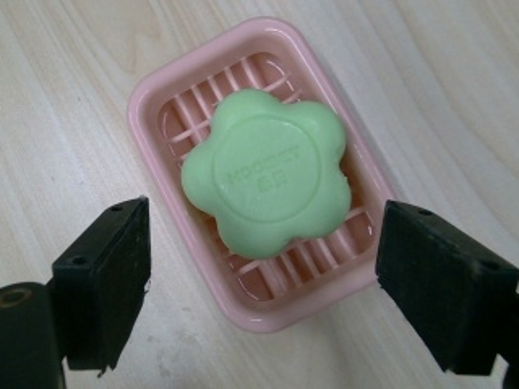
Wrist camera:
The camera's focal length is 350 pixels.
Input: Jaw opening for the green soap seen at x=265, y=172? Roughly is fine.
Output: Approximately 6 cm.
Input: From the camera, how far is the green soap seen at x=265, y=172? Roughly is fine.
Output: Approximately 13 cm.
